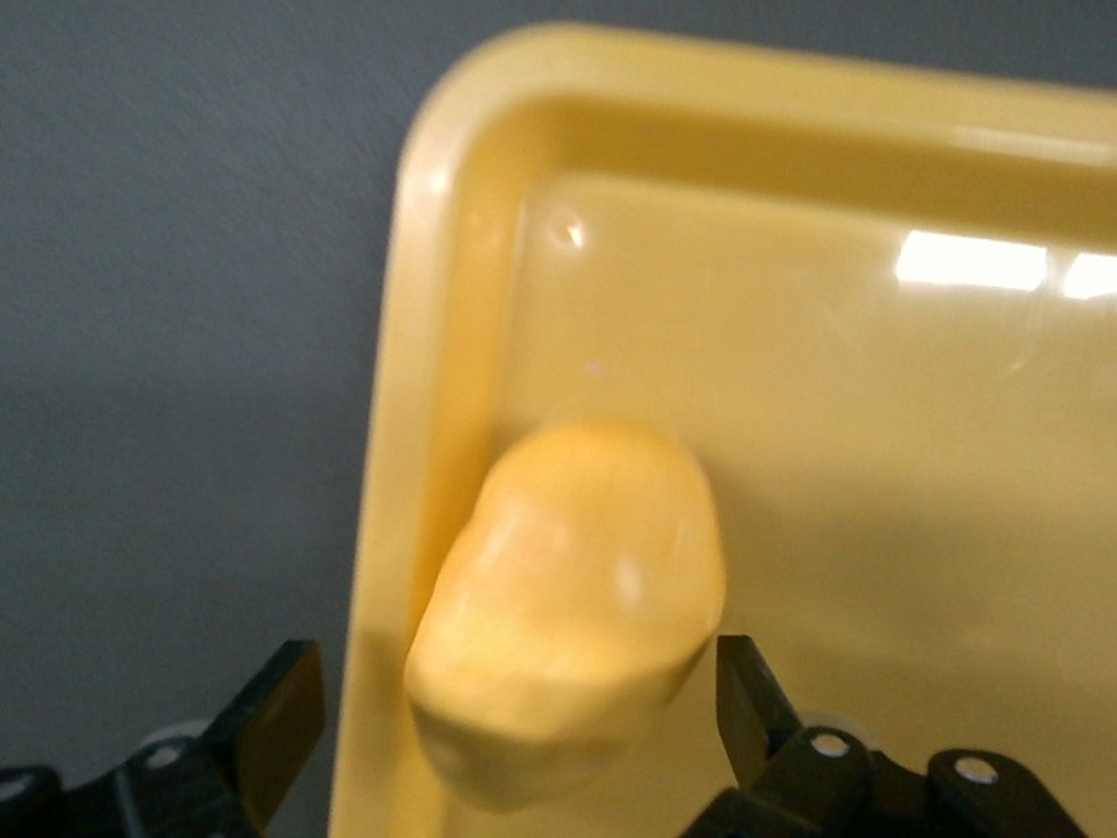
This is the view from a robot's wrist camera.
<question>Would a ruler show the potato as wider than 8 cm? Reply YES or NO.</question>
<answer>NO</answer>
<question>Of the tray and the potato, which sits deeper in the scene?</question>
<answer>tray</answer>
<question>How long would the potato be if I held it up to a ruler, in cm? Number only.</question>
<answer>9.5</answer>
